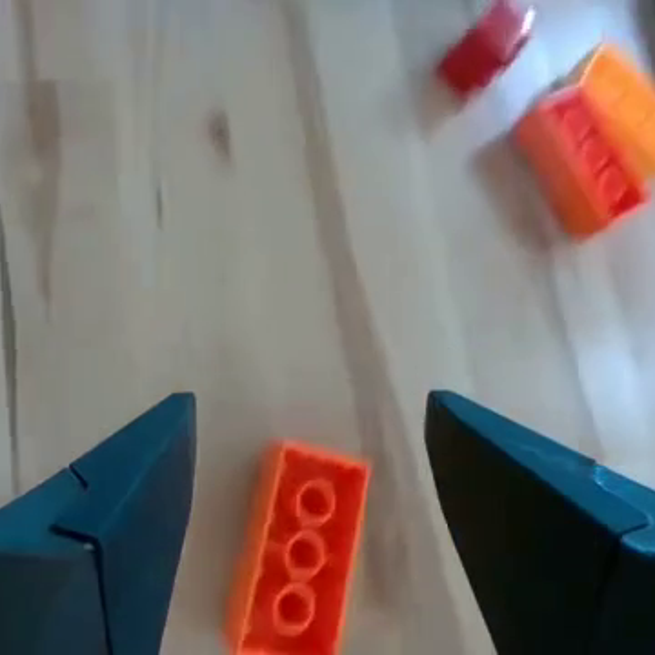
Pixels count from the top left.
On the wrist cam picture, the orange-red block at (286, 603) is away from where the fingers aim, vertically, by 8.6 centimetres down.
Depth-wise, along the approach, the yellow block at (650, 124) lies in front of the fingers by 20.5 centimetres.
For alignment with the yellow block at (650, 124), the direction of travel is right.
